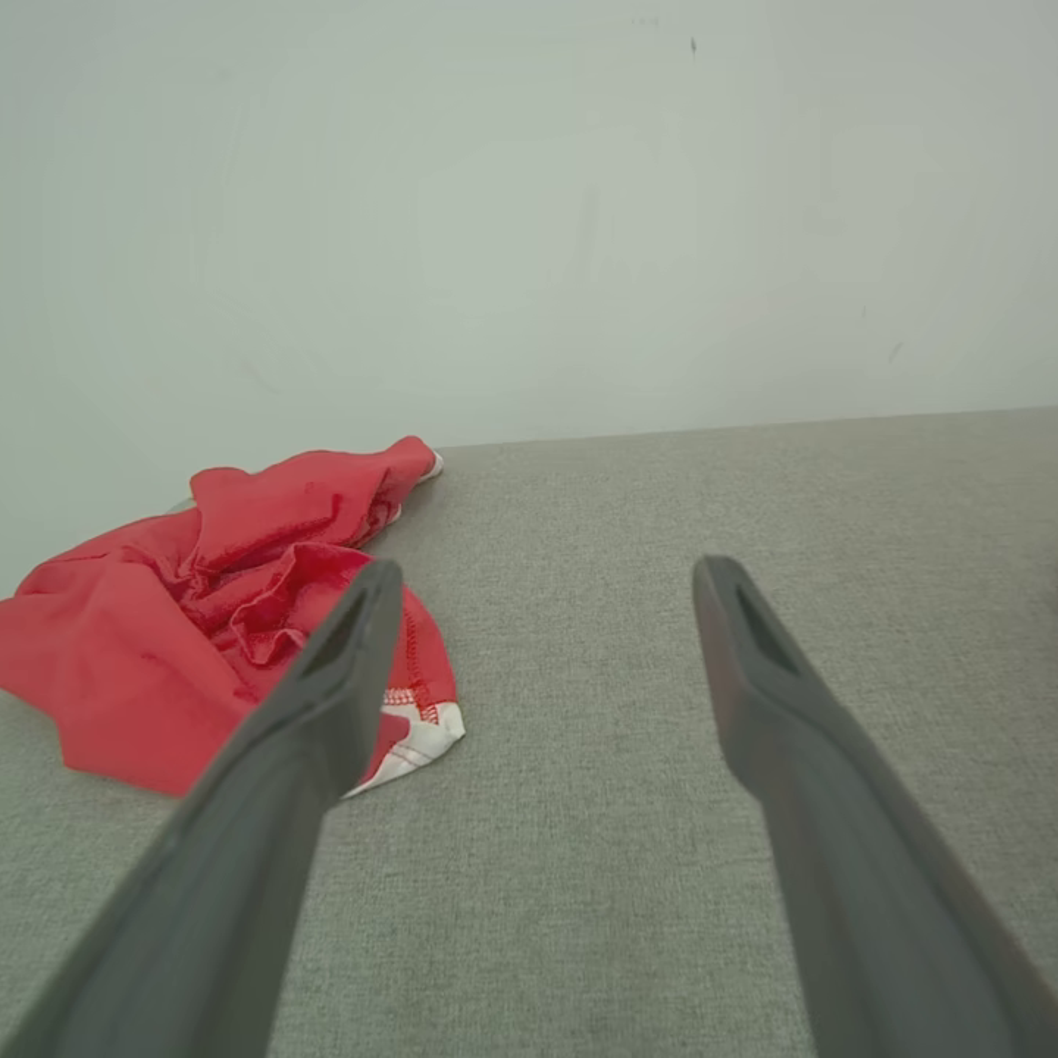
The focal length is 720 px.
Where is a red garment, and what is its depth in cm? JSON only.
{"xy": [143, 641], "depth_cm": 28.2}
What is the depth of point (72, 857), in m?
0.252
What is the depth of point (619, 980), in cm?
20.0
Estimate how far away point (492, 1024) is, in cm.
19.5
